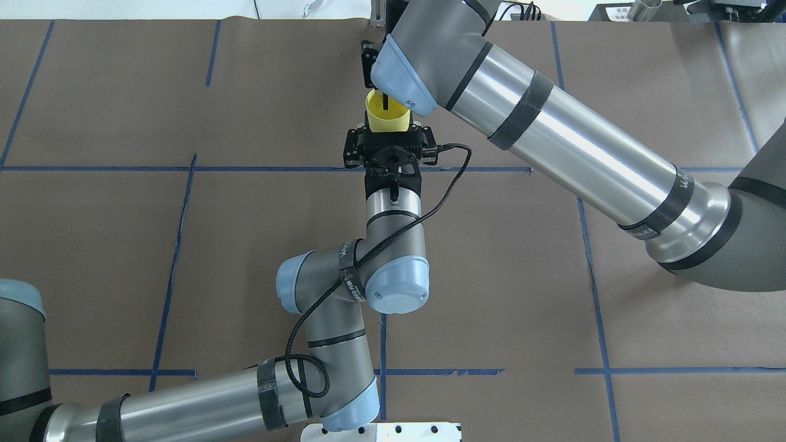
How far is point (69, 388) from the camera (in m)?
0.740
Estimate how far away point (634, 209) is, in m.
0.409
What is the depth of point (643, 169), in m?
0.398
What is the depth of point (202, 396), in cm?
48.8
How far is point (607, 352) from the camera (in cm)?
76.9
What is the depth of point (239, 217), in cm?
85.6
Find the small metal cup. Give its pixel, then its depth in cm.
(641, 10), 107.7 cm
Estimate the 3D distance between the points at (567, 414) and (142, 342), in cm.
75.4
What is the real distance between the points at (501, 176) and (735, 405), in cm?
57.2
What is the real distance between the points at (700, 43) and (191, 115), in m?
1.192
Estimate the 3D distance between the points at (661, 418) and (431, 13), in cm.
76.0
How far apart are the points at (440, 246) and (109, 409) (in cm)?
56.7
